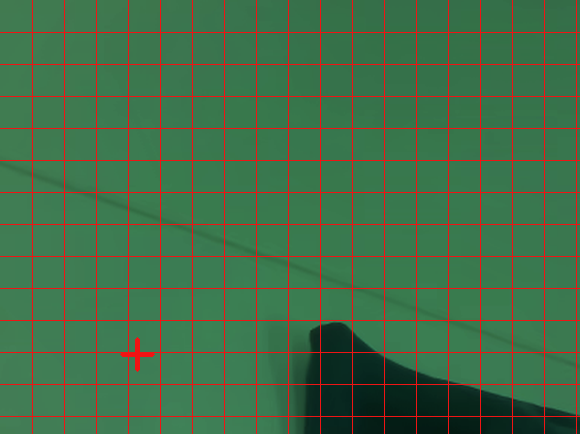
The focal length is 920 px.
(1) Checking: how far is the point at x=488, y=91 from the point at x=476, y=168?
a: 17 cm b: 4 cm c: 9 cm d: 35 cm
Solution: c: 9 cm
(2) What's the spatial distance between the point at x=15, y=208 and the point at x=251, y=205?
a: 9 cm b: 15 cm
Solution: a: 9 cm
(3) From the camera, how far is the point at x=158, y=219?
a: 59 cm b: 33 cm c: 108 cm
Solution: b: 33 cm
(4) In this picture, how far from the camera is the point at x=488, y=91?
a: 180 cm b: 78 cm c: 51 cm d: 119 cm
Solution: c: 51 cm
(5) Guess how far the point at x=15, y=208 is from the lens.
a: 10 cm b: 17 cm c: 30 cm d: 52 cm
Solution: c: 30 cm
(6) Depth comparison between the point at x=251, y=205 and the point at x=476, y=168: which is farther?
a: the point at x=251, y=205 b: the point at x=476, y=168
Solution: b: the point at x=476, y=168
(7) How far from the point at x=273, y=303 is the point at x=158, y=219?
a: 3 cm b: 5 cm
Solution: b: 5 cm
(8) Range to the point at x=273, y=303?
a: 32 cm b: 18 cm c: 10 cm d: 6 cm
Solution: a: 32 cm
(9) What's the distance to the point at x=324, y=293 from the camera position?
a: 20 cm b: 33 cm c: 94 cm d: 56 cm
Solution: b: 33 cm
